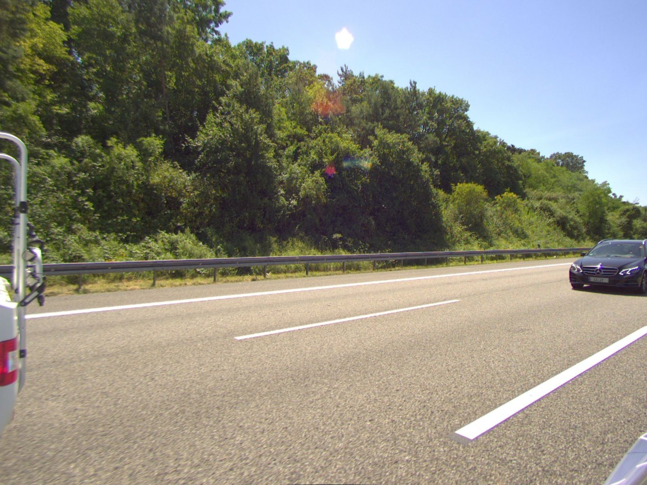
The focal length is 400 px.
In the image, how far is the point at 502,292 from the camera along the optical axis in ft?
35.3

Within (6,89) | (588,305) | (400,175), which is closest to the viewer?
(6,89)

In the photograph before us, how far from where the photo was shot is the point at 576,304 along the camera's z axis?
29.0ft

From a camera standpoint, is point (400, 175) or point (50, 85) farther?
point (400, 175)

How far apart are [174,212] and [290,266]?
5415 millimetres

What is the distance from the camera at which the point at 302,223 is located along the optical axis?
21.5 m

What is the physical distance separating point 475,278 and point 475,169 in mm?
30100

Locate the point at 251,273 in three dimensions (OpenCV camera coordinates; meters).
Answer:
(-2.93, 1.22, 16.44)

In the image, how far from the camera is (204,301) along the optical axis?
30.0ft

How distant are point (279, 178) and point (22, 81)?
1887 centimetres

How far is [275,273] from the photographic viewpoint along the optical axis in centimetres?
1686

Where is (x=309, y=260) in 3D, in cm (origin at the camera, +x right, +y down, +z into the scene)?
(-53, 70, 1600)

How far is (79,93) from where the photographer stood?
2238 mm

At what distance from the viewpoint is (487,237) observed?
31521 millimetres

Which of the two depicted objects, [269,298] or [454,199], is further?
[454,199]

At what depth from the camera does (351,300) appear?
30.4ft

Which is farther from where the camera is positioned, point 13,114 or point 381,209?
point 381,209

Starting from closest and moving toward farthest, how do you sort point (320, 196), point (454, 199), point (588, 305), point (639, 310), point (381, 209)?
point (639, 310) → point (588, 305) → point (320, 196) → point (381, 209) → point (454, 199)

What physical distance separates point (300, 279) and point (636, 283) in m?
9.88

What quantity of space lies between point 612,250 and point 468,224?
19.0m

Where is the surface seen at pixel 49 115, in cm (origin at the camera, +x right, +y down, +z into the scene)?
(-146, -65, 215)

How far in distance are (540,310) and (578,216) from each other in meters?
43.7

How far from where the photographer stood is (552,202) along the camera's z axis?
155ft
